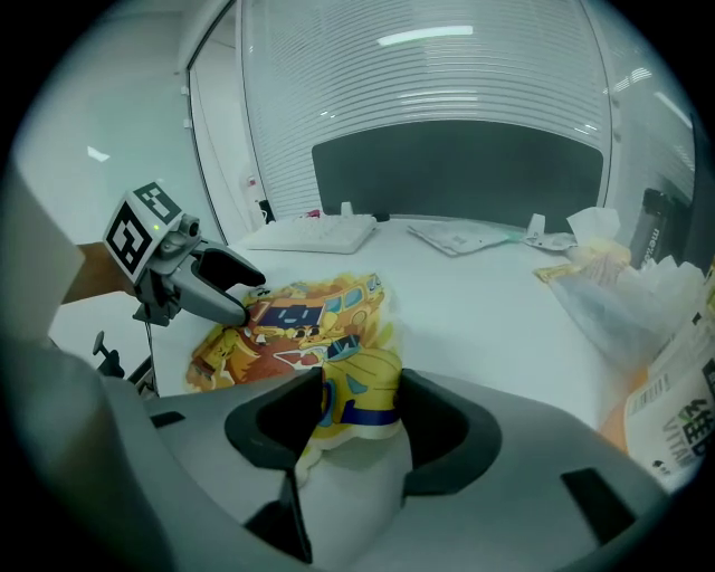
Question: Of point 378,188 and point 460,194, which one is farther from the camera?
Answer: My answer is point 378,188.

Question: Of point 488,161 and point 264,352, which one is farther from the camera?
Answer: My answer is point 488,161.

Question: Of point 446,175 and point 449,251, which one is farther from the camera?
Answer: My answer is point 446,175.

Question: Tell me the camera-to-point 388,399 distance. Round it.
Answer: Looks like 8 cm.

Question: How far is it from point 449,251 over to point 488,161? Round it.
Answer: Roughly 27 cm.

